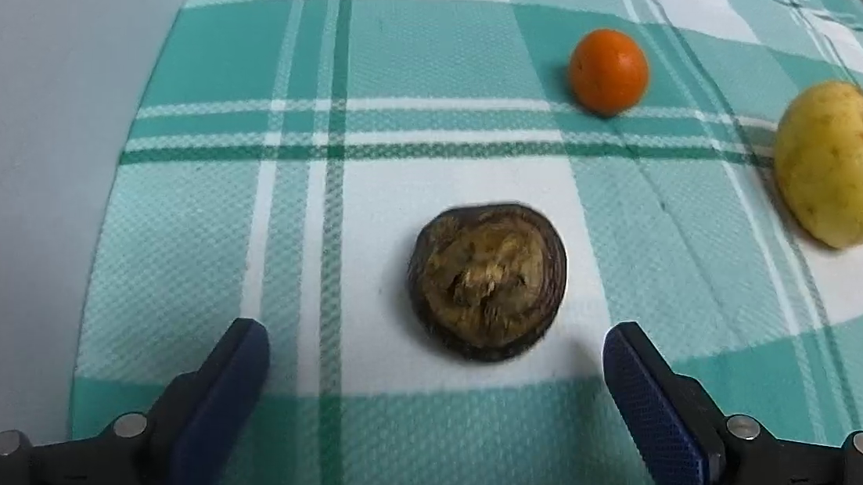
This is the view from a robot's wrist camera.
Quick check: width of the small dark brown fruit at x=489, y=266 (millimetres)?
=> 40mm wide.
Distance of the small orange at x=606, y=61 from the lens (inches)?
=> Roughly 6in.
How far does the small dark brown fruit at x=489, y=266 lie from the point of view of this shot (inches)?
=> Close to 4in.
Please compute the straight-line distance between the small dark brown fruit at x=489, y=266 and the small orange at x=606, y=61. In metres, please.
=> About 0.10m, straight-line.
